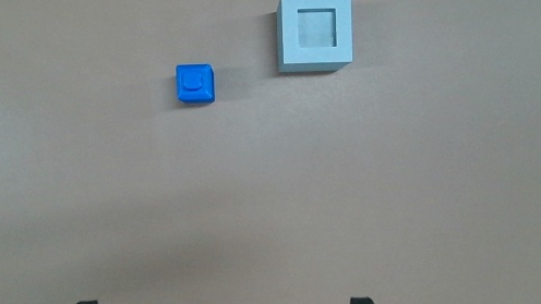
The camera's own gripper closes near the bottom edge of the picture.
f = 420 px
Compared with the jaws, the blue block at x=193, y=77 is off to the left.
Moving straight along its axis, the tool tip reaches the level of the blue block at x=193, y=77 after 41 cm.
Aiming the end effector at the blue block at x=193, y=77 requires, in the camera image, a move up.
